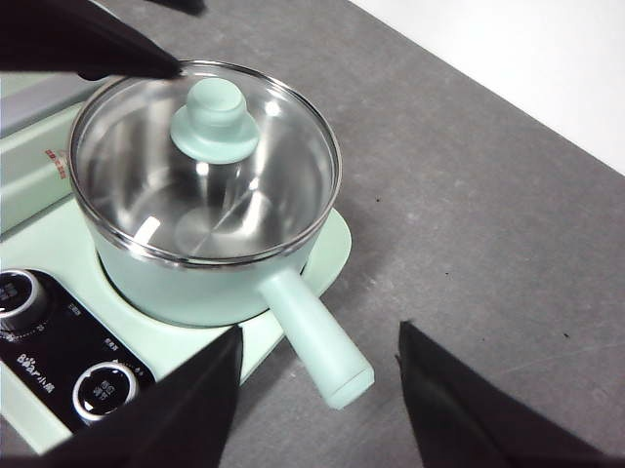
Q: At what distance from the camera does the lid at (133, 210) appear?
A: around 26.0 centimetres
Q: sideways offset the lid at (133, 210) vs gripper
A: 11.0 centimetres to the left
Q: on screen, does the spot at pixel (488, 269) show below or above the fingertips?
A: above
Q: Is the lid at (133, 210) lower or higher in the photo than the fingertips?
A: higher
